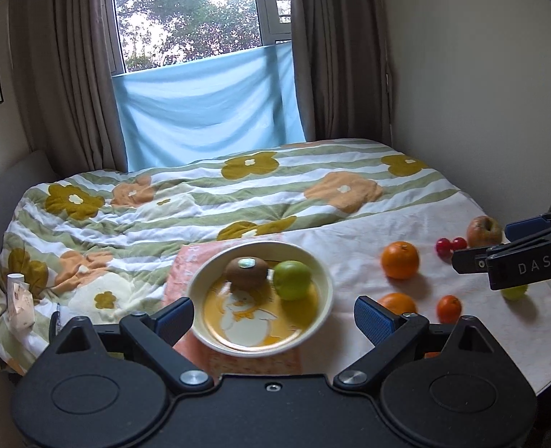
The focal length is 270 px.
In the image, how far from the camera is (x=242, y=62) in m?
1.370

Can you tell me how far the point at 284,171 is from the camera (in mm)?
1122

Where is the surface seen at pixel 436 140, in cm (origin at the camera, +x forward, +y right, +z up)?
(111.2, 79.2, 42.2)

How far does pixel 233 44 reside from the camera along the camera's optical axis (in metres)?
1.324

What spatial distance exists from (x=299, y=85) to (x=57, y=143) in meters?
1.463

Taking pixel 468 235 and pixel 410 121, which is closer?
pixel 468 235

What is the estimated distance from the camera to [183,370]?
0.203ft

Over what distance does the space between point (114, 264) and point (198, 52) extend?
1.262 meters

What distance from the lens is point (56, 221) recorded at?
0.851 meters

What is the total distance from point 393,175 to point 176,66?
1.307 m

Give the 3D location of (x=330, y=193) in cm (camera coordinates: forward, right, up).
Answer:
(95.2, 19.6, 11.1)

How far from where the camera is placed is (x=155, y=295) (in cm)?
63.3

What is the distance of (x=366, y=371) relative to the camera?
2.45 inches

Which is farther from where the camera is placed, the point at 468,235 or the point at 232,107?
the point at 232,107

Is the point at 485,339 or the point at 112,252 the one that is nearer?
the point at 485,339

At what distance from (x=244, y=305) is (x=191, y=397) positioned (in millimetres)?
310

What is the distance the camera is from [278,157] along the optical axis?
122.1 cm

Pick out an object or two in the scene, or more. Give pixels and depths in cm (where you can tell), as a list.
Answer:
- cream bowl (324, 277): 34.9 cm
- flowered striped quilt (207, 204): 99.5 cm
- small green fruit (514, 292)
- pink printed cloth (182, 273): 41.3 cm
- kiwi (247, 271): 36.2 cm
- small carton (19, 302)
